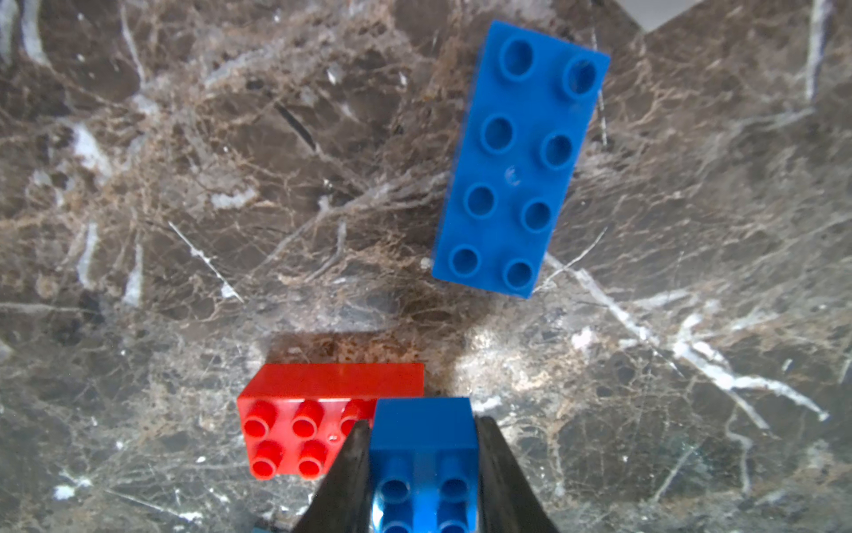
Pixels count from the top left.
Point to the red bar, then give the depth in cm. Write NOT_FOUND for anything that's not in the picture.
[296, 416], 9.9 cm
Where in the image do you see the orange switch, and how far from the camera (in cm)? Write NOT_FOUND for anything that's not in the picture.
NOT_FOUND
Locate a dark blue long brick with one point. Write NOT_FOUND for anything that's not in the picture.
[520, 156]
